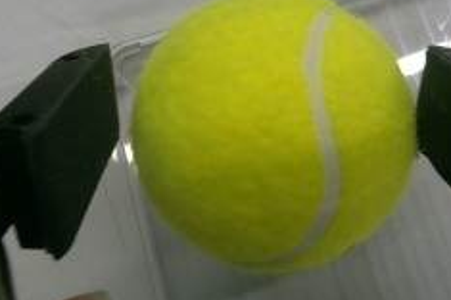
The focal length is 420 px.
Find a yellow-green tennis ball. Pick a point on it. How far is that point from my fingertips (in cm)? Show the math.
Where the fingertips would meet: pixel (258, 89), depth: about 10.8 cm
Yellow-green tennis ball: pixel (275, 110), depth: about 8.1 cm
Ahead = object depth - fingertip depth = 8.1 - 10.8 = -2.7 cm
Right of the fingertips: about 0.2 cm
Down from the fingertips: about 0.5 cm
Total distance = sqrt(ahead^2 + right^2 + down^2) = sqrt((-2.7)^2 + 0.2^2 + 0.5^2) = 2.8 cm
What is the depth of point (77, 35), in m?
0.157
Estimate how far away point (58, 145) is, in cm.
7.6
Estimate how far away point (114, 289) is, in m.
0.136
